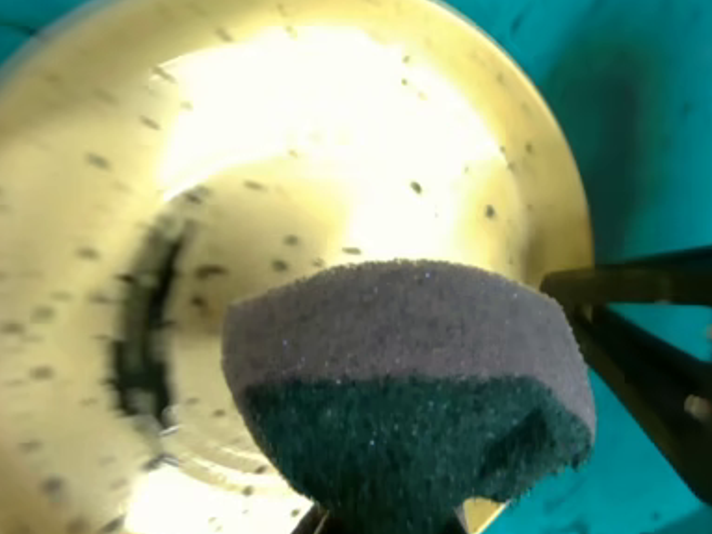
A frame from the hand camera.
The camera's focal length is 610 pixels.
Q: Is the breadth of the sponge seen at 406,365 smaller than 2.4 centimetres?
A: No
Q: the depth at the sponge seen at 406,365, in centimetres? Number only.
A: 6.9
